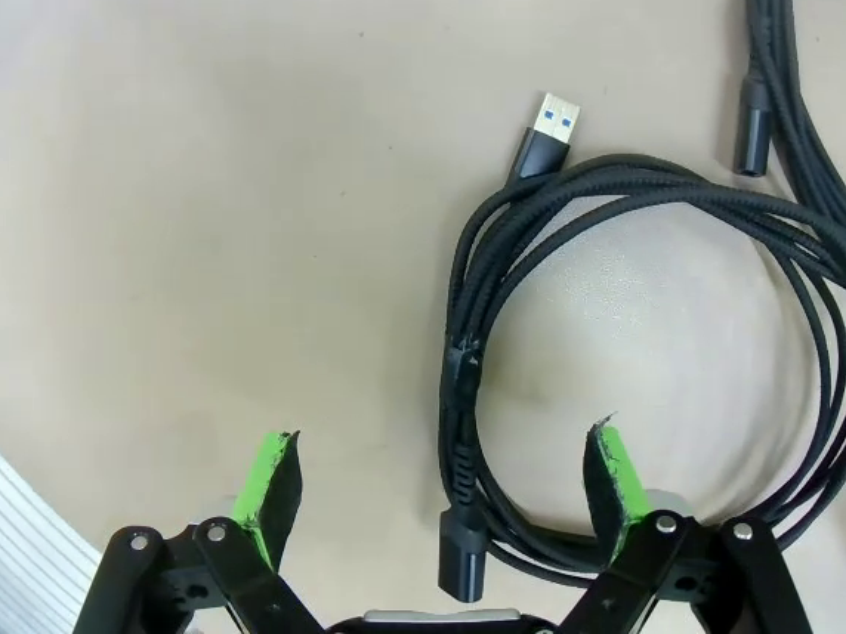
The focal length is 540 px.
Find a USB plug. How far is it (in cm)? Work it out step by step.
Position in the image: (545, 145)
Opposite edges: (523, 136), (567, 151)
Apparent span = √((567 - 523)² + (151 - 136)²) = 46 px
True span ≈ 1.4 cm
Depth = focal length · true span / apparent span = 540 · 1.4 / 46 = 16.4 cm
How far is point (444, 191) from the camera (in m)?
0.164
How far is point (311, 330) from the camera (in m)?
0.175
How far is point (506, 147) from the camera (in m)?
0.160
